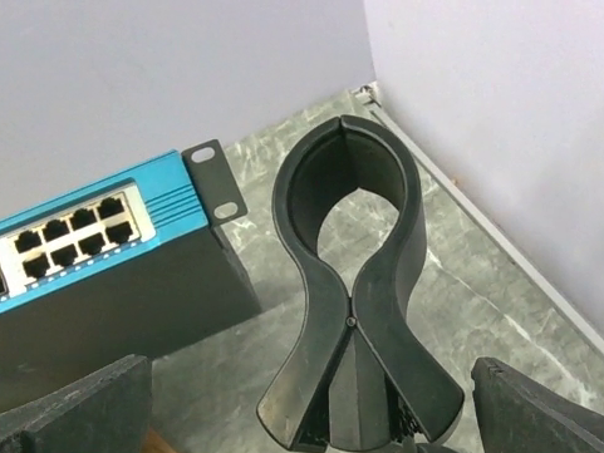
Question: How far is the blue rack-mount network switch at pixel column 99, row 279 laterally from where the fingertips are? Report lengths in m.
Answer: 0.108 m left, more or less.

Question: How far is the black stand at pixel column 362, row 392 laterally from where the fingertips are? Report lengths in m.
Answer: 0.014 m right, more or less.

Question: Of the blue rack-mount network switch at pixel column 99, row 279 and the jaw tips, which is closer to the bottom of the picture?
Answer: The jaw tips are closer to the bottom edge than the blue rack-mount network switch at pixel column 99, row 279.

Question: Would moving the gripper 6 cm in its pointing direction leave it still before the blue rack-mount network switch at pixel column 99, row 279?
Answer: yes

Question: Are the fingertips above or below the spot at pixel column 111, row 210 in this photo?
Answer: The fingertips appear below the spot at pixel column 111, row 210 in the photo.

